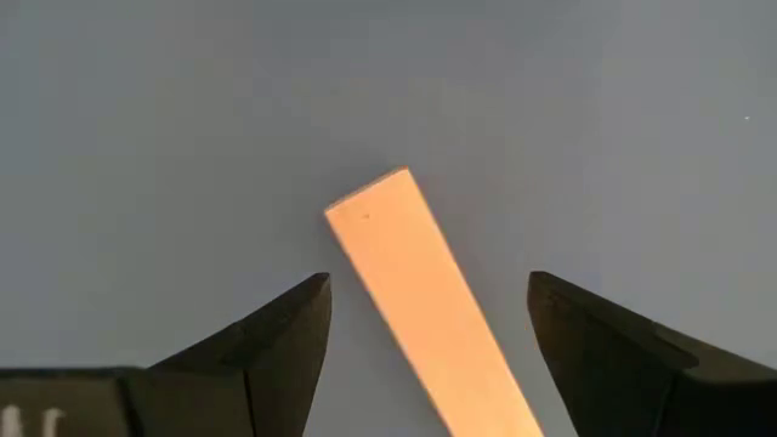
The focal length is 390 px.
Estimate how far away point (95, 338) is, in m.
0.14
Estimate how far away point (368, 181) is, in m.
0.14
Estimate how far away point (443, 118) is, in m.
0.14
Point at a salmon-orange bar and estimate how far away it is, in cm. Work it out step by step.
Position in the image: (381, 220)
Endpoints: (396, 339), (474, 299)
Span in the image = sqrt((474 - 396)^2 + (339 - 299)^2) = 88 px
Real span: about 3.1 cm
Distance from the camera = focal length * real span / span in the image = 390 * 3.1 / 88 = 13.7 cm
